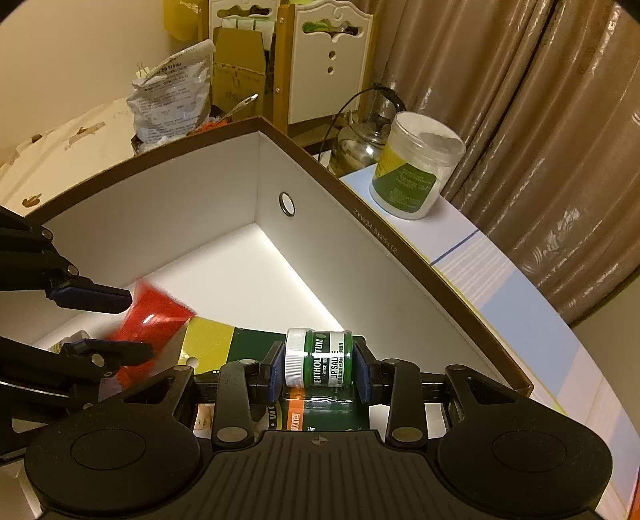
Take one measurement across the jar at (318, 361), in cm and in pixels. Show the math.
Actual size ≈ 2.5 cm
Edge pixels: (318, 386), (319, 331)
Apparent size = √((319 − 318)² + (386 − 331)²) = 55 px
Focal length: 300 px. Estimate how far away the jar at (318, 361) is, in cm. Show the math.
Depth = focal length × actual size ÷ apparent size = 300 × 2.5 ÷ 55 = 13.6 cm
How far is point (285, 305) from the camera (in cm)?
24.5
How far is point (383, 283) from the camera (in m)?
0.17
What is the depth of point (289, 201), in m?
0.22
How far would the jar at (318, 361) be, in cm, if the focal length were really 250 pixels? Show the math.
Depth = focal length × actual size ÷ apparent size = 250 × 2.5 ÷ 55 = 11.4 cm
